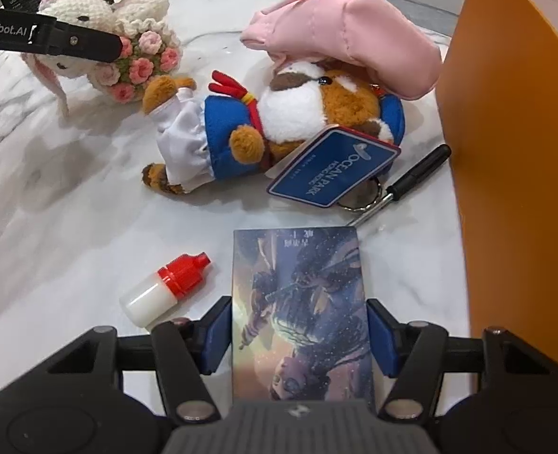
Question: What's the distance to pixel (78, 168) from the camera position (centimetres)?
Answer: Approx. 19.9 cm.

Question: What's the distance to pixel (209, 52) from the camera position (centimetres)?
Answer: Approx. 24.6 cm.

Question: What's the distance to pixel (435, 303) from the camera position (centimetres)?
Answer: Approx. 15.2 cm.

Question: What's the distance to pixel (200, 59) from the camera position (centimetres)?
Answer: Approx. 24.2 cm.

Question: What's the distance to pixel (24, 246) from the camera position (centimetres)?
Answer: Approx. 17.5 cm.

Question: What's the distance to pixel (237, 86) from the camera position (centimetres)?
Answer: Approx. 16.1 cm.

